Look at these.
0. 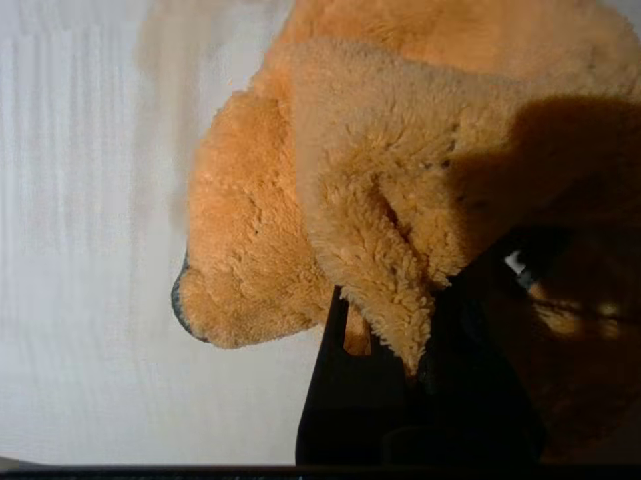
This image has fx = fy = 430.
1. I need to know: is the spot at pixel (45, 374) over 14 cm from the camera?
Yes
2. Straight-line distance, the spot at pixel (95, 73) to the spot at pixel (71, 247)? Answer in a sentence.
Taking depth into account, the spot at pixel (95, 73) and the spot at pixel (71, 247) are 7.8 cm apart.
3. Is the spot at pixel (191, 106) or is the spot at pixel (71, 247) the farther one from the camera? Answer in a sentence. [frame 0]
Ranking the spot at pixel (191, 106) and the spot at pixel (71, 247) by depth, the farther comes out as the spot at pixel (71, 247).
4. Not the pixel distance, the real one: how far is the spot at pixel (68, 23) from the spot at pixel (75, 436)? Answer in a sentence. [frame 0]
The actual distance between the spot at pixel (68, 23) and the spot at pixel (75, 436) is close to 18.9 cm.
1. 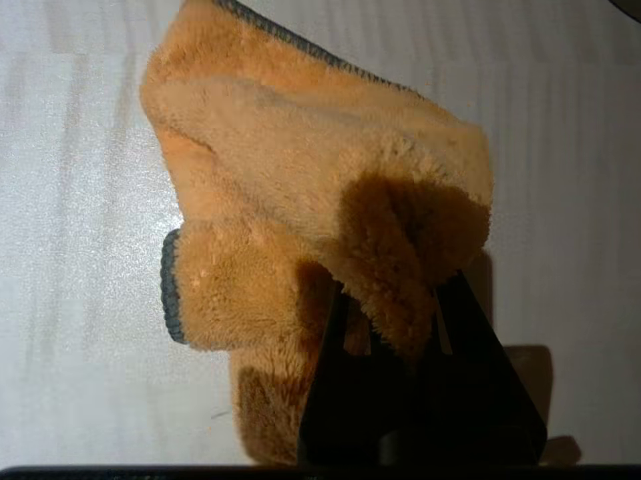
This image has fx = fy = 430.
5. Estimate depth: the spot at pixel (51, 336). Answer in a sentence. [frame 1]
The camera sees the spot at pixel (51, 336) at a depth of 18.2 cm.
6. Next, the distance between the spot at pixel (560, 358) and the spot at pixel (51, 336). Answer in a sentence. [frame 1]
The distance from the spot at pixel (560, 358) to the spot at pixel (51, 336) is 22.2 cm.
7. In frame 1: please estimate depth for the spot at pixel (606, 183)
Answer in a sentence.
The z-distance from the camera to the spot at pixel (606, 183) is 19.8 cm.
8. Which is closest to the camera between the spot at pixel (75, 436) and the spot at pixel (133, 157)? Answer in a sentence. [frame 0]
The nearer to the camera, of the spot at pixel (75, 436) and the spot at pixel (133, 157), is the spot at pixel (133, 157).
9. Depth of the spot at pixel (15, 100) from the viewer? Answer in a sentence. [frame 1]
Relative to the camera, the spot at pixel (15, 100) sits at a depth of 18.7 cm.
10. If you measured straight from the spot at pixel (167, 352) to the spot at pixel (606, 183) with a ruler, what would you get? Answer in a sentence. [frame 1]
distance from the spot at pixel (167, 352) to the spot at pixel (606, 183) is roughly 21.6 cm
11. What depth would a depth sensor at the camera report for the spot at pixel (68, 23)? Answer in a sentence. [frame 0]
The estimated depth of the spot at pixel (68, 23) from the camera is 19.3 cm.
